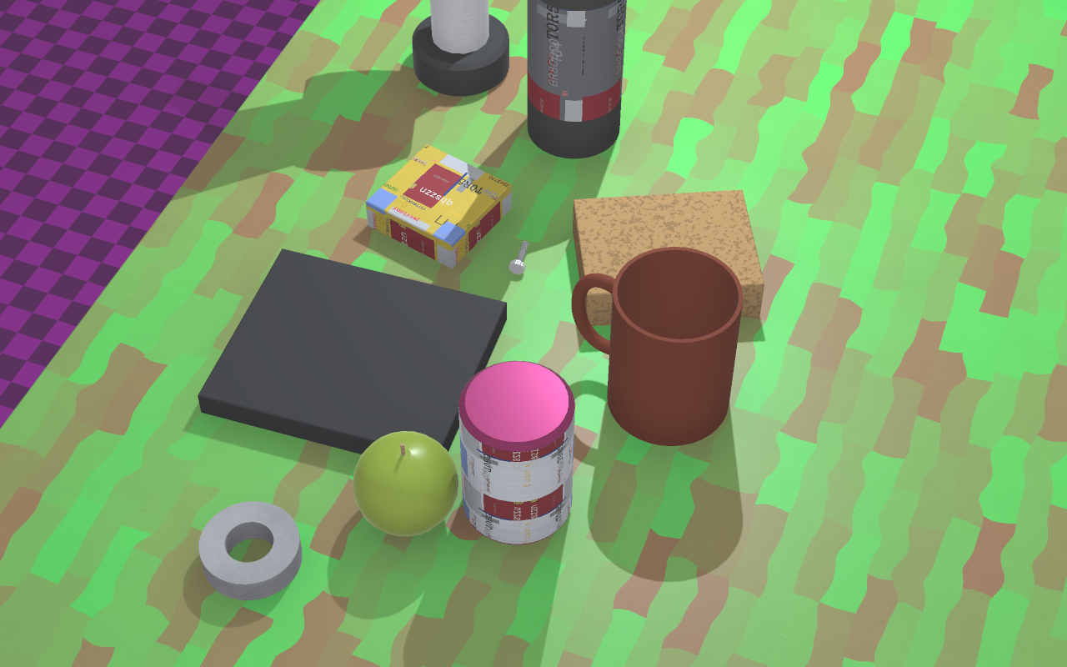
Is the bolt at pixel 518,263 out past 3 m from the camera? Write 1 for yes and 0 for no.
0
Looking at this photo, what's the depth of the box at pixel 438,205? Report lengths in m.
The box at pixel 438,205 sits about 1.4 m away.
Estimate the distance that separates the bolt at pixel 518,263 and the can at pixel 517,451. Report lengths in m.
Close to 0.3 m.
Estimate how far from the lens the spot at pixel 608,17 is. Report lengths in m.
Close to 1.3 m.
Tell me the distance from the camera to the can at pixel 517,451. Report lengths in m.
The can at pixel 517,451 sits about 1.1 m away.
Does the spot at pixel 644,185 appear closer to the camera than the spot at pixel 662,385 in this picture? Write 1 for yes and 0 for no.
0
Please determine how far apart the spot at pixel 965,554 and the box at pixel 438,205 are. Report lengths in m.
~0.5 m
